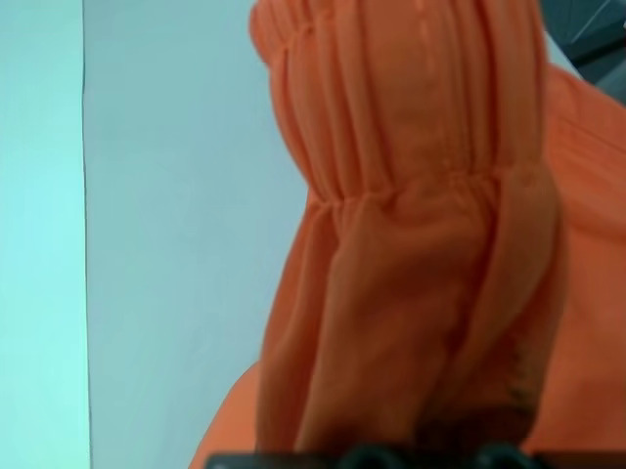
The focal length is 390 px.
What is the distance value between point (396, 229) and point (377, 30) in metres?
0.038

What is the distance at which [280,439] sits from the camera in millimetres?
77

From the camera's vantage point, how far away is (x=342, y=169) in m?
0.077

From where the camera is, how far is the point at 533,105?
80 mm

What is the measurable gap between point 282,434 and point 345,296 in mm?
33

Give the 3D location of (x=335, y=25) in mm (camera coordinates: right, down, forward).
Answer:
(5, -41, 76)

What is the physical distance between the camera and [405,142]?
0.073 meters

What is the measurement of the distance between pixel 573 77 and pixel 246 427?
220 mm

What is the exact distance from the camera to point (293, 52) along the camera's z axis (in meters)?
0.085

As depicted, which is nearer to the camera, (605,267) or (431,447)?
(431,447)

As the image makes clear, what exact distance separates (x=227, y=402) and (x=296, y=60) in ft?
0.557

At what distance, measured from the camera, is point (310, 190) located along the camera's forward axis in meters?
0.087

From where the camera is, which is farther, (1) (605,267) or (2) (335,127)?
(1) (605,267)

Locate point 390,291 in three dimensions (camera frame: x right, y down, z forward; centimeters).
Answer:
(1.4, 1.0, 6.9)

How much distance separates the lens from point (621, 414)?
0.133 m

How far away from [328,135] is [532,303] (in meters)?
0.054

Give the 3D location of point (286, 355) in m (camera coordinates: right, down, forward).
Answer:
(-0.005, 0.024, 0.077)

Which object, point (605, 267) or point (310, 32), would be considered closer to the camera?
point (310, 32)

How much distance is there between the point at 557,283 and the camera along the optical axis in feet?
0.264

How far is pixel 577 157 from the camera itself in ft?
0.535

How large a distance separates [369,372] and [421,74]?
0.055m
